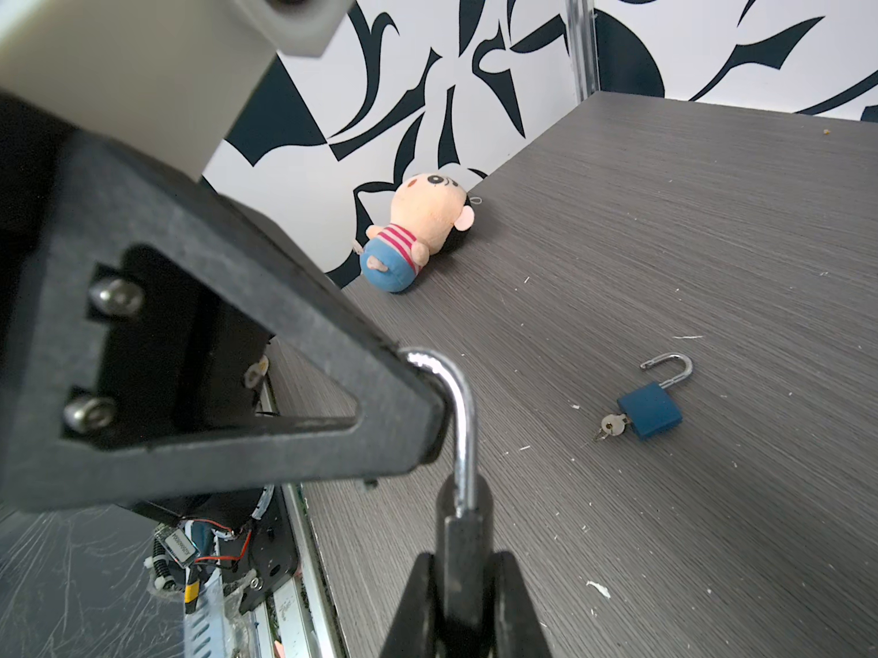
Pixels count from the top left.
Q1. From the camera's view, can you rule out the blue padlock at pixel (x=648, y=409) being to the right of the silver shackle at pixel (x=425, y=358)?
A1. No

Q2. To make the silver shackle's bounding box enclose the key at pixel (x=613, y=424) as well, do you extend it on the right or left side?
A2. Right

Q3. If the photo were mistakenly rotated 180 degrees and then flipped top-to-bottom, which side of centre would the blue padlock be on, right or left?
A3. Left

Q4. If the silver shackle were moved to exactly where the blue padlock is, would it look smaller in the photo?
A4. Yes

